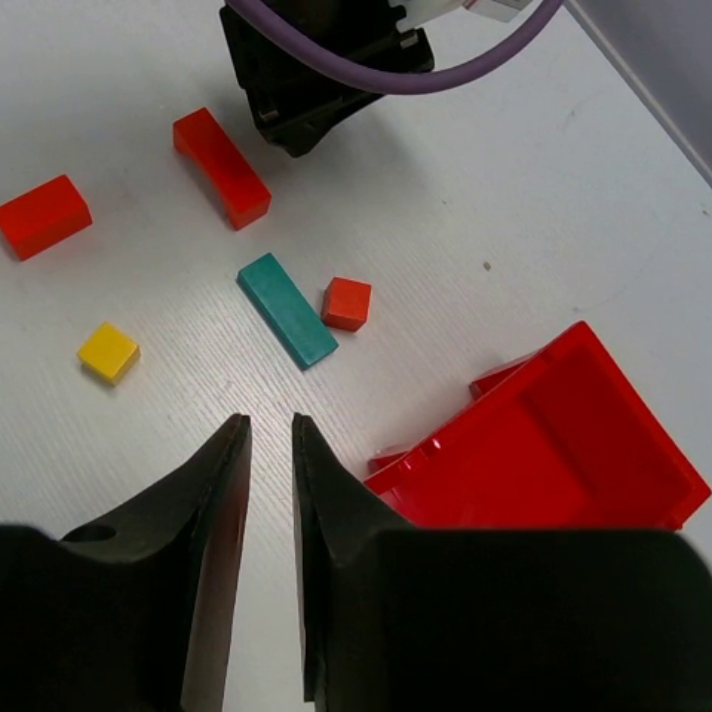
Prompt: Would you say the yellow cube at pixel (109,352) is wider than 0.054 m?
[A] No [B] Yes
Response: A

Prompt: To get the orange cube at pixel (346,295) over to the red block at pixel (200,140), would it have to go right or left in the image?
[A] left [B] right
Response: A

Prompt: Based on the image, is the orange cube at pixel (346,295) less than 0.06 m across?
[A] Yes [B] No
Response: A

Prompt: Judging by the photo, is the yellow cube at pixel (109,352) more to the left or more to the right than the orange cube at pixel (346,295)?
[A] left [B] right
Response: A

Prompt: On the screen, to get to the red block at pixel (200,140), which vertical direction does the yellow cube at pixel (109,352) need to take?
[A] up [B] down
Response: A

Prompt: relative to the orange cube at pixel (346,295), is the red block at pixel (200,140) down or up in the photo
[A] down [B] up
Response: B

